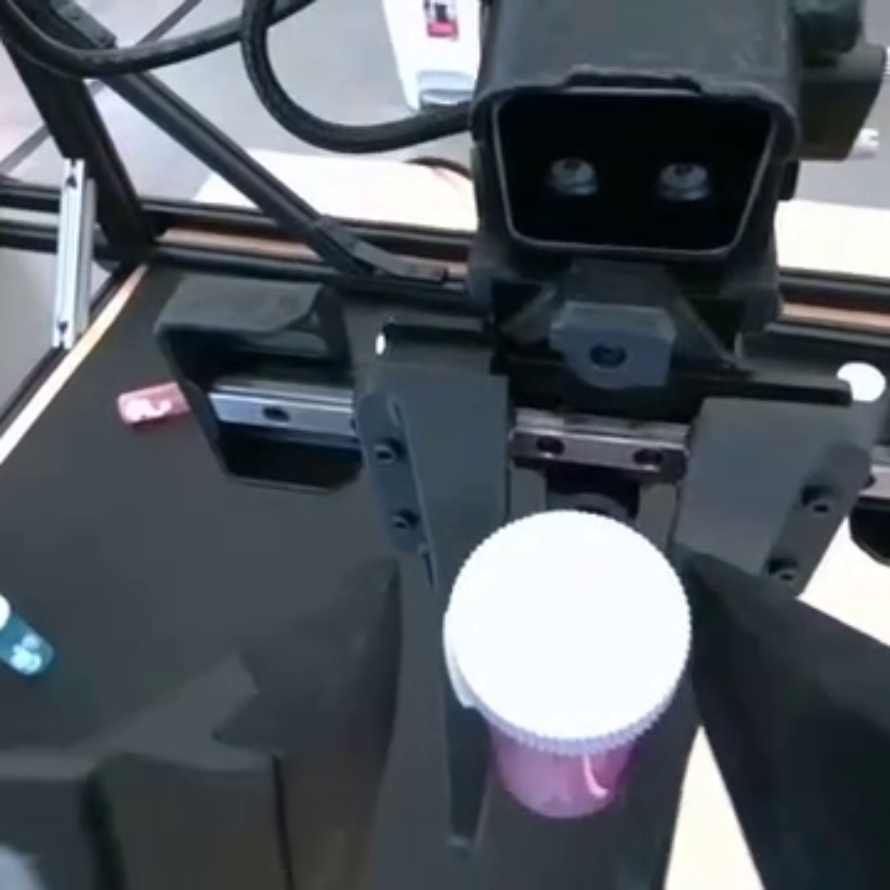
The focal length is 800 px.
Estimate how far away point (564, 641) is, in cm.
8.6
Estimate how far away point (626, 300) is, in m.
0.150
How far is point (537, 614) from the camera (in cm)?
8.8
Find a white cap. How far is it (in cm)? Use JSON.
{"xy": [569, 631], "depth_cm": 8.6}
